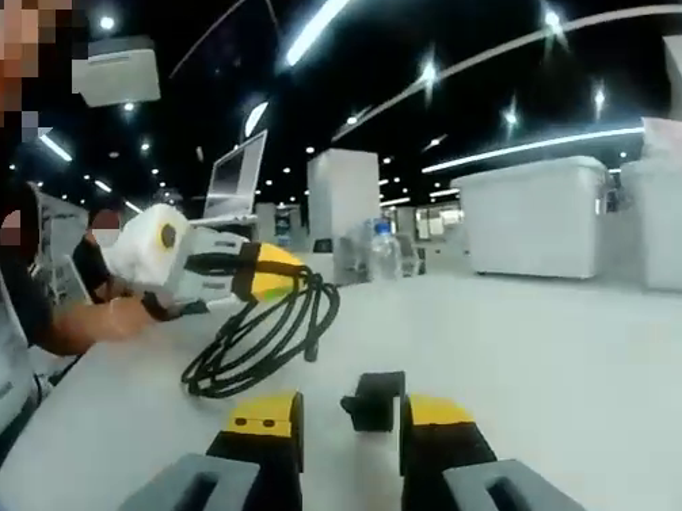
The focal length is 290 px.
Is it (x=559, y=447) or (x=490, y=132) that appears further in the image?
(x=490, y=132)

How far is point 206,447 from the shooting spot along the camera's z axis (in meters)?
0.121

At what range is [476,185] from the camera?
2.070 ft

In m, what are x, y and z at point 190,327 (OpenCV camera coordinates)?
(-0.217, 0.102, 0.364)

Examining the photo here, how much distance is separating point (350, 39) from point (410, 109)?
170.4cm

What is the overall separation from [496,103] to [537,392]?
14.048 feet

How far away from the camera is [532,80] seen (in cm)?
245.6

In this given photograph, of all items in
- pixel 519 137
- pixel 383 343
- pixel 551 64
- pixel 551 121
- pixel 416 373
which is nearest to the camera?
pixel 416 373

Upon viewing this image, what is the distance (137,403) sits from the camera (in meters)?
0.152

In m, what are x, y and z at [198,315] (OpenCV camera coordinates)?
(-0.237, 0.098, 0.429)

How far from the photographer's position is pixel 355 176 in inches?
209.52

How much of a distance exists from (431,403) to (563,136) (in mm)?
5041

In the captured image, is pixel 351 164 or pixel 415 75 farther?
pixel 351 164

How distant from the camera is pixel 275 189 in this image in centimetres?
551.4

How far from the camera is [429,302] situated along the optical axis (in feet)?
1.550

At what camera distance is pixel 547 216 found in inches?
19.37

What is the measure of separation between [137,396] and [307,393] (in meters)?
0.138

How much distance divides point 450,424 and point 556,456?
3.40 inches

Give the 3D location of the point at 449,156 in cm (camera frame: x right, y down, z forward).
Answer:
(198.1, -184.0, 481.8)

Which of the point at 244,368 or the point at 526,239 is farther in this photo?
the point at 526,239

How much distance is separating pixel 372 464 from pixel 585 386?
0.530 ft

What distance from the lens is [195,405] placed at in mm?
164

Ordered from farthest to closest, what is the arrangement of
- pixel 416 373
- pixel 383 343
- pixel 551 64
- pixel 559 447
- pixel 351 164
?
pixel 351 164 > pixel 551 64 > pixel 383 343 > pixel 416 373 > pixel 559 447
